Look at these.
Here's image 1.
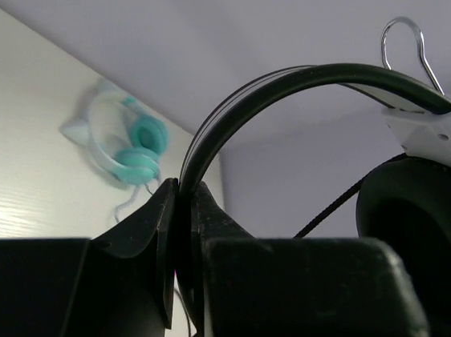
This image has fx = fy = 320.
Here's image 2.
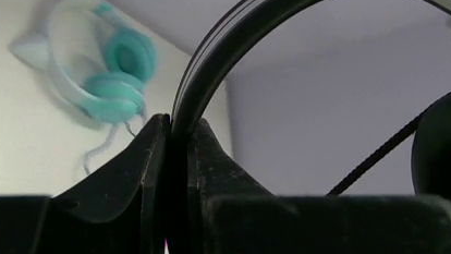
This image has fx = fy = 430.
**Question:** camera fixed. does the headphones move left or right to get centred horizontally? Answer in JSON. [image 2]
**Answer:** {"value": "right"}

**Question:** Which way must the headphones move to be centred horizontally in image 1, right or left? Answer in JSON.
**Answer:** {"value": "right"}

